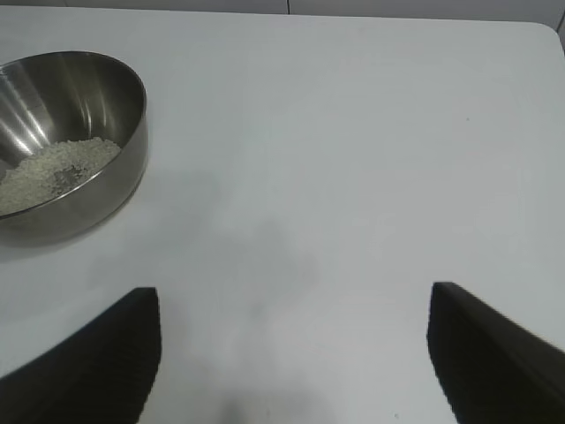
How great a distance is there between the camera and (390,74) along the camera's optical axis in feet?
1.890

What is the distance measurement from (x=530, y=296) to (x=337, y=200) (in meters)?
0.179

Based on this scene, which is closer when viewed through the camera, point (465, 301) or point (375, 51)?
point (465, 301)

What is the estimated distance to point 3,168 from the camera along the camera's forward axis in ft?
1.528

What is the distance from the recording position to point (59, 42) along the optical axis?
0.656 metres

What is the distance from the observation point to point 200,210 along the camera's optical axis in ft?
1.431

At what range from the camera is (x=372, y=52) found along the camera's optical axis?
0.611 metres

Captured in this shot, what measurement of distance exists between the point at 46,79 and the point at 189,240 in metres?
0.250

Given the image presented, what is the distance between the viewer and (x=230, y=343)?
346 millimetres

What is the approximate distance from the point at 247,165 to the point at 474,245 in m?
0.232

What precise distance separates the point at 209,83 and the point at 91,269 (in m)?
0.286

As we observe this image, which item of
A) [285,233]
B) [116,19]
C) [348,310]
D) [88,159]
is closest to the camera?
[348,310]

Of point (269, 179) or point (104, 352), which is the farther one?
point (269, 179)

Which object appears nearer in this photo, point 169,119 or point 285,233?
point 285,233

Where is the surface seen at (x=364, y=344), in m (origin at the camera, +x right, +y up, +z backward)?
(0.059, -0.107, -0.342)

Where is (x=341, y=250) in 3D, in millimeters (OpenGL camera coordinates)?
(49, -43, -400)

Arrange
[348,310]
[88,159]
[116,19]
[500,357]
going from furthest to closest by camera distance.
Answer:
[116,19] → [88,159] → [348,310] → [500,357]

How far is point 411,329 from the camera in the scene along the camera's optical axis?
0.349 m

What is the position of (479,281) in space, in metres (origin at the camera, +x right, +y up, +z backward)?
(0.159, -0.065, -0.374)

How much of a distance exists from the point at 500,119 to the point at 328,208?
0.235 m

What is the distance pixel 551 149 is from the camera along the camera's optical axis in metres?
0.474

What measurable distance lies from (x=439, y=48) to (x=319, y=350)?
45.5 cm

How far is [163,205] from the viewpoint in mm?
442
